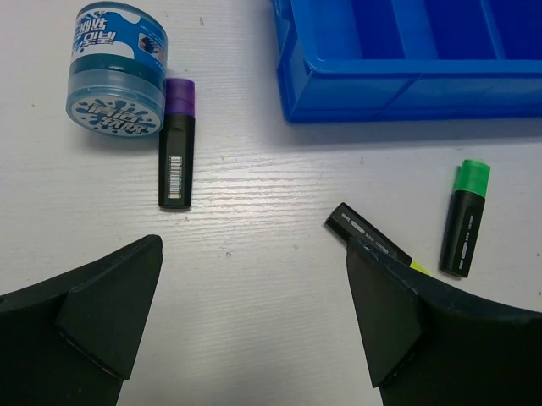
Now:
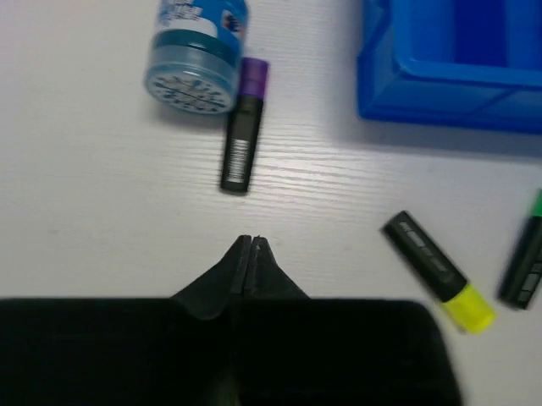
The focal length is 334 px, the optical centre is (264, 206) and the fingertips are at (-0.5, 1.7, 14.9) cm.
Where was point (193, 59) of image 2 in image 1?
[113, 81]
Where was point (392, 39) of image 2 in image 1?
[300, 44]
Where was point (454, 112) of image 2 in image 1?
[371, 107]
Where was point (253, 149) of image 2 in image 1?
[190, 164]
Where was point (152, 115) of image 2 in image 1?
[82, 144]
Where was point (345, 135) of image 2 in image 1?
[277, 141]
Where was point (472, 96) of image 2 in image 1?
[383, 90]
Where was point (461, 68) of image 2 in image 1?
[366, 63]
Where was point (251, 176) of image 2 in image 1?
[191, 191]
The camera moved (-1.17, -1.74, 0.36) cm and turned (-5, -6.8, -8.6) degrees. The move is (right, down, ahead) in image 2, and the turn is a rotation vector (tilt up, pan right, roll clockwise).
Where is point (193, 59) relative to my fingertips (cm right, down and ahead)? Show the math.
Same point in image 1: (113, 81)
Lens distortion: small
With the camera's turn undone = (113, 81) rotated by (5, 6.8, 8.6) degrees = (176, 34)
Parallax in y = 34 − 59 = -25 px
Pixels from centre = 34 − 206 = -172 px
Depth = (focal length × move down − pixels from centre × move ahead) / parallax = (334 × (-1.74) − (-172) × 0.36) / (-25) = (-581.16 − (-61.92)) / (-25) = -519.24 / (-25) = 20.8 cm
Right of the camera = (x − centre x) × depth / focal length = (193 − 264) × 20.8 / 334 = -4.4 cm
Down from the camera = (y − centre y) × depth / focal length = (59 − 206) × 20.8 / 334 = -9.2 cm
From the fingertips = (right, down, depth) − fingertips = (-4.4, -9.2, 20.8) − (-0.5, 1.7, 14.9) = (-3.9, -10.9, 5.9) cm
Would the fingertips close on that exact spot? no
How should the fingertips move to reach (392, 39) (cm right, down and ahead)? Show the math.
Same point in image 1: (300, 44)
Lens distortion: small
With the camera's turn undone = (300, 44) rotated by (5, 6.8, 8.6) degrees = (372, 13)
Parallax in y = 13 − 39 = -26 px
Pixels from centre = 13 − 206 = -193 px
Depth = (focal length × move down − pixels from centre × move ahead) / parallax = (334 × (-1.74) − (-193) × 0.36) / (-26) = (-581.16 − (-69.48)) / (-26) = -511.68 / (-26) = 19.7 cm
Right of the camera ≈ 7.7 cm
Down from the camera ≈ -10.0 cm
From the fingertips = (right, down, depth) − fingertips = (7.7, -10.0, 19.7) − (-0.5, 1.7, 14.9) = (8.2, -11.7, 4.8) cm
Would the fingertips close on that exact spot? no
